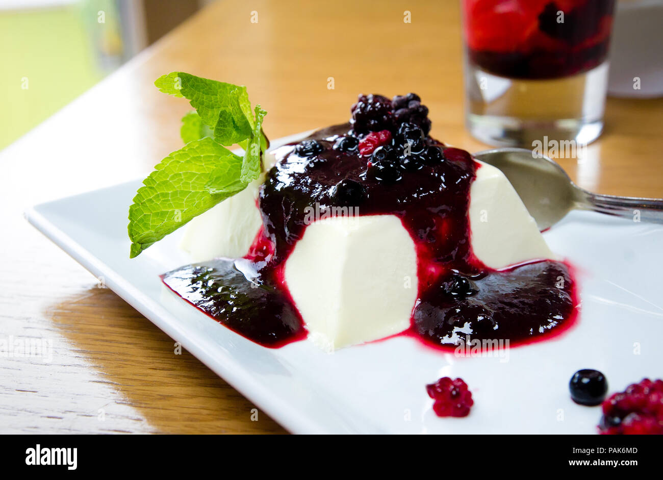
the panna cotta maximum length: 9.6 centimetres
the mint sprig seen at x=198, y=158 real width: 3.4 centimetres
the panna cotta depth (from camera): 26.5 centimetres
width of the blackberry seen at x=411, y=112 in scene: 1.2 centimetres
